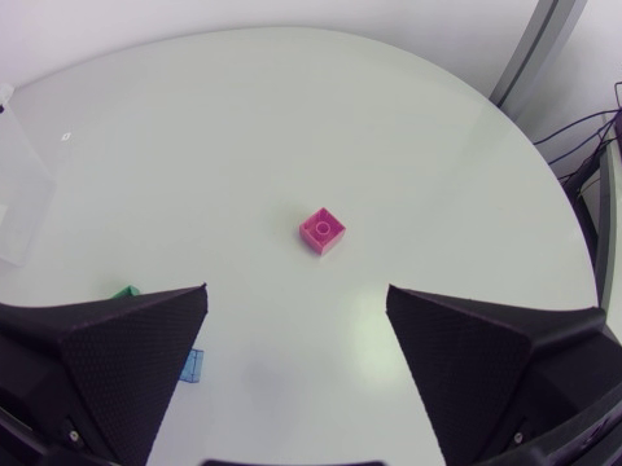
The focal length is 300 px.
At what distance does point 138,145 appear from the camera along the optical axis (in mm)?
339

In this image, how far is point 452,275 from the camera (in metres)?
0.288

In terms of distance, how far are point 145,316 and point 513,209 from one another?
1.353ft

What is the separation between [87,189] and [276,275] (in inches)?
11.10

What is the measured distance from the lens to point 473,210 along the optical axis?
0.322 meters

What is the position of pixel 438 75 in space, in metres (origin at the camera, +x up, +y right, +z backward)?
(0.277, 0.231, -0.437)

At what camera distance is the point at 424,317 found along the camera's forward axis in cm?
8.1

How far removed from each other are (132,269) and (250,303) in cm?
13.4

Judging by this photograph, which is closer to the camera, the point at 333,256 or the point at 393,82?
the point at 333,256

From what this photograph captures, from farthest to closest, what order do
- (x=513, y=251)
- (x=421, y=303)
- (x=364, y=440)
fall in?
(x=513, y=251), (x=364, y=440), (x=421, y=303)

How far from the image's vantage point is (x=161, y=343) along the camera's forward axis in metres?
0.070

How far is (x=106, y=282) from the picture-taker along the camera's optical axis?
26.1cm

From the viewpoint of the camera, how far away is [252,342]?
252 mm

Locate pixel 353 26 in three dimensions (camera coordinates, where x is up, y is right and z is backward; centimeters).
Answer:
(43.0, 9.3, -50.2)

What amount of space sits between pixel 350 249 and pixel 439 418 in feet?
0.756

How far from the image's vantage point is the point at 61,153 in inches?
13.03

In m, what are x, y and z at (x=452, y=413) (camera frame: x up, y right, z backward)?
(-0.048, 0.038, -0.061)

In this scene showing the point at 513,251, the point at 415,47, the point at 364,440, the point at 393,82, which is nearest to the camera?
the point at 364,440

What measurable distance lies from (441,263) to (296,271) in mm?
153

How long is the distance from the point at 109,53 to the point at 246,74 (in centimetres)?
39.3

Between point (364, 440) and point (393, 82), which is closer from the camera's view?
point (364, 440)

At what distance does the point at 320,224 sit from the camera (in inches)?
11.04

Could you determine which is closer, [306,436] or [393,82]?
[306,436]
